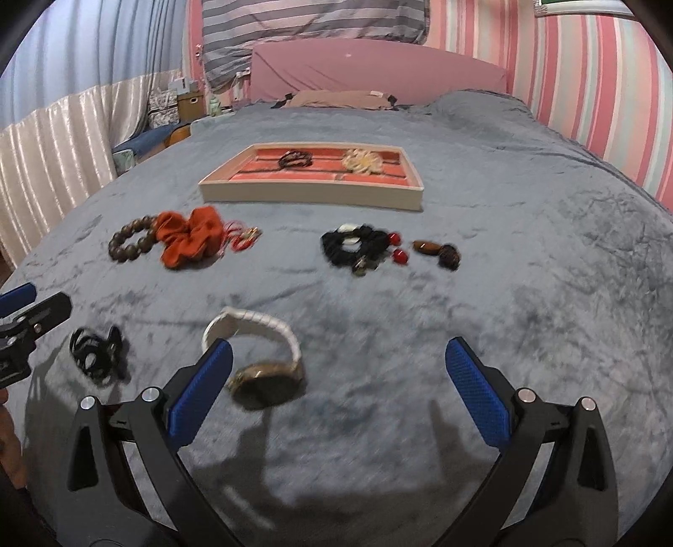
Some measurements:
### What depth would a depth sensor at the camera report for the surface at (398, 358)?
17.7 cm

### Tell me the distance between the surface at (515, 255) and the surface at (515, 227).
8.3 cm

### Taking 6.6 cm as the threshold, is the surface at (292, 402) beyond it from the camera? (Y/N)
Y

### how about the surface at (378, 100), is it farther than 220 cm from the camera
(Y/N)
N

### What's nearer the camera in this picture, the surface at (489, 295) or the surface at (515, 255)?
the surface at (489, 295)

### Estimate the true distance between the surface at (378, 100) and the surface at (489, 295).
170.1 cm

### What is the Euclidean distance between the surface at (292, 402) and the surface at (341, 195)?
26.7 cm

